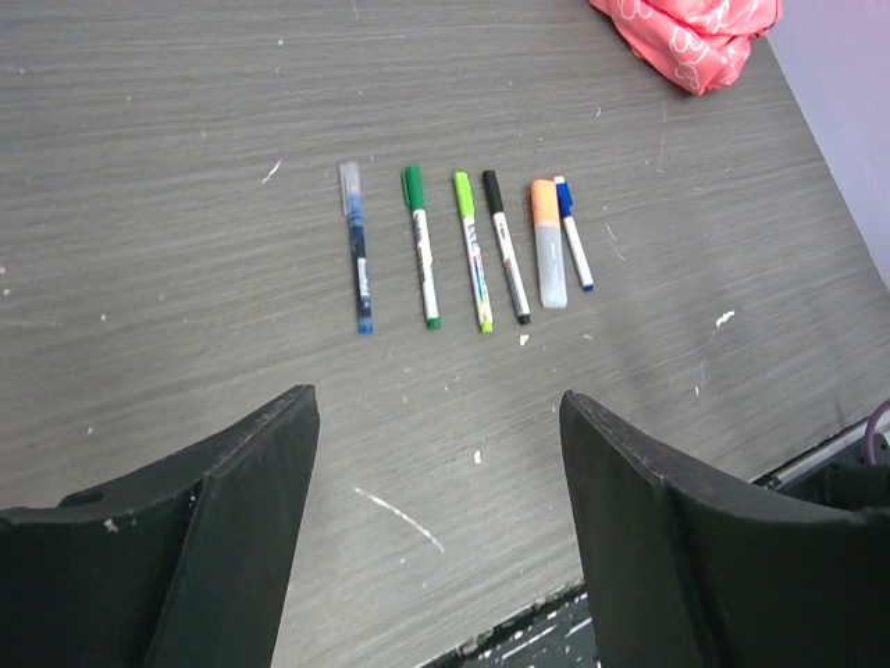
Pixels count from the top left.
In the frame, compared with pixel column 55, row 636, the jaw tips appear higher.
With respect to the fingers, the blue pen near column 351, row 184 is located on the left.
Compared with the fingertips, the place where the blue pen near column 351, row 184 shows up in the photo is higher.
